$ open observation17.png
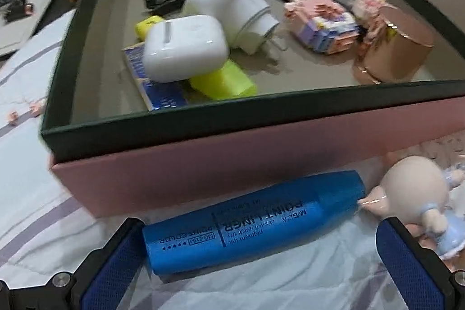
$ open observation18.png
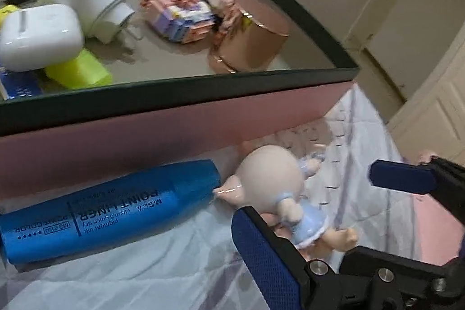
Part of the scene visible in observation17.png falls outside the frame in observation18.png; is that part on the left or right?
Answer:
left
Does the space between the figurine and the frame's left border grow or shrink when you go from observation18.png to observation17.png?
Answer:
grow
